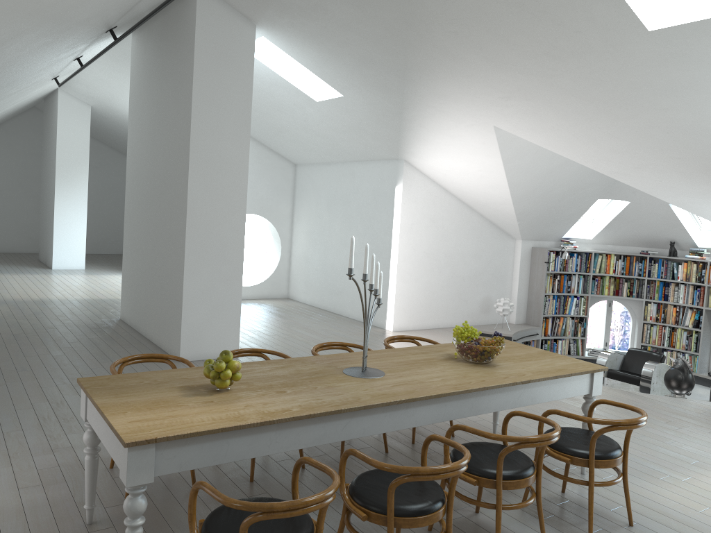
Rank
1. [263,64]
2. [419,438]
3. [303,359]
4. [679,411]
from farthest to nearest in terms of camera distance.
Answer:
[263,64] → [679,411] → [419,438] → [303,359]

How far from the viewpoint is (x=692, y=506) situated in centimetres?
405

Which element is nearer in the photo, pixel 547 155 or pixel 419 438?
pixel 419 438

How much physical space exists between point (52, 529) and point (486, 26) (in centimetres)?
480

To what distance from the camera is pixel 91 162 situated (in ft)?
60.0

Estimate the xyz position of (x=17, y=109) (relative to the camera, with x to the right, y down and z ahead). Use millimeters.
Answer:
(-7509, -3079, 13653)

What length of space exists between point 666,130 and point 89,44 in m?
6.29

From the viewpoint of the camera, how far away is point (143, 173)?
8.17m

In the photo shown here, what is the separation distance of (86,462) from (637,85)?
16.3ft

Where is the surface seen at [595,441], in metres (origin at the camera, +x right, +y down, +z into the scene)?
(1.37, 1.11, 3.52)

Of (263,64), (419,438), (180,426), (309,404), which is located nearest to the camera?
(180,426)

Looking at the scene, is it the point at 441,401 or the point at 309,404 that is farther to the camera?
the point at 441,401

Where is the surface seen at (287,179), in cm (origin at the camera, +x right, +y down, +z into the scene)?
(-132, -133, 1189)

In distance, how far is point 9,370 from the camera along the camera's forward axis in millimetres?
6123

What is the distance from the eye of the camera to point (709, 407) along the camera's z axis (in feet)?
21.0

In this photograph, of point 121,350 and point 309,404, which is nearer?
point 309,404

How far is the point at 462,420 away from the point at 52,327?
5.69 m

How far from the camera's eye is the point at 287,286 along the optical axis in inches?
476

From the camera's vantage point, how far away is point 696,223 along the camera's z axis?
10254mm

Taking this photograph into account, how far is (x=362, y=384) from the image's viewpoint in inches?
141

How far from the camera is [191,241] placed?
268 inches

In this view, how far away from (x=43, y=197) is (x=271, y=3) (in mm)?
11573

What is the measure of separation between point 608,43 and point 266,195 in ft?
25.5
